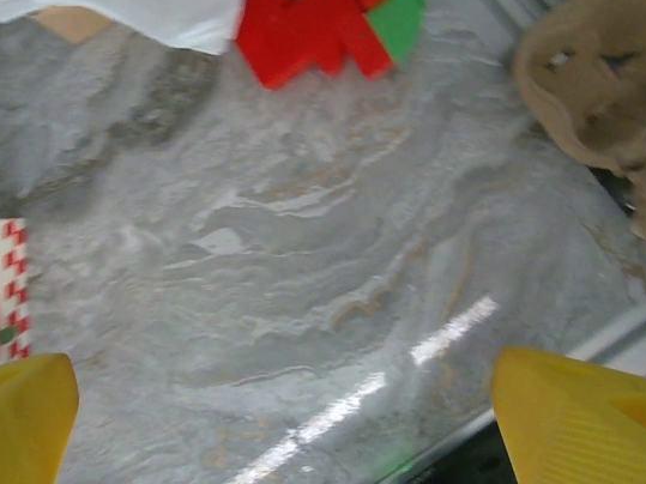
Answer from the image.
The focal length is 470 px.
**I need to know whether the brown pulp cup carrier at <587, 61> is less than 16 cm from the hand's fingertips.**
No

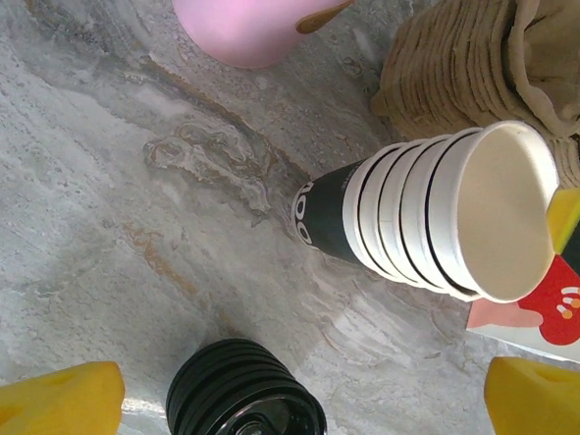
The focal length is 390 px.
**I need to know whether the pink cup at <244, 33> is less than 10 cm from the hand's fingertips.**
No

